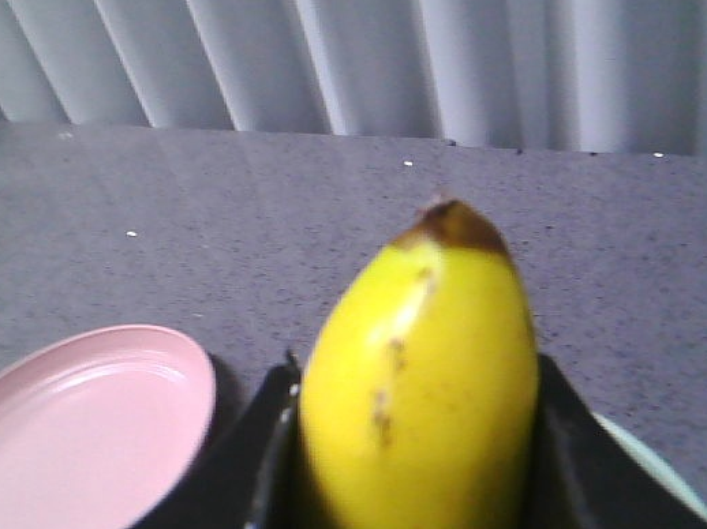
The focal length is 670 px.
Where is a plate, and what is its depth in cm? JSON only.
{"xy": [79, 436], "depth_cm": 42.5}
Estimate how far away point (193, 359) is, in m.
0.438
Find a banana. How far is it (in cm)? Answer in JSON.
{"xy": [422, 376], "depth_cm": 8.1}
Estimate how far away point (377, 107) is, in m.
0.691
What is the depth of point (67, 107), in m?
0.930
